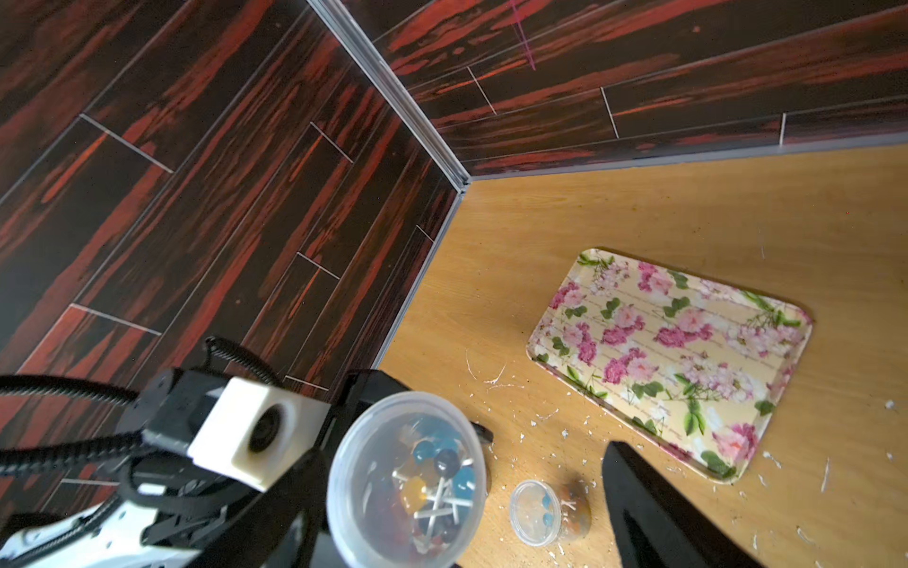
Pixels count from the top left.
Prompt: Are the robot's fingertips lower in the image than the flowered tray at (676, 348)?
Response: Yes.

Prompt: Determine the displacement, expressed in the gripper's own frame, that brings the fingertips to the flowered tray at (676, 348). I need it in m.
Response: Shift 0.285 m to the right, 0.175 m down and 0.282 m forward.

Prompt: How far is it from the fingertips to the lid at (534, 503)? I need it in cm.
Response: The lid at (534, 503) is 30.7 cm away.

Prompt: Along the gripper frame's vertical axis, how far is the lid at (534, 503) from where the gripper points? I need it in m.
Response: The up/down offset of the lid at (534, 503) from the tool axis, in the tool frame, is 0.261 m down.

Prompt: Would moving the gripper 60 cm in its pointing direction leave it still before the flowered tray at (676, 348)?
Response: No.

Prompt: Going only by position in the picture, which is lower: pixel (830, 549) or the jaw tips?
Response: Pixel (830, 549) is lower in the picture.

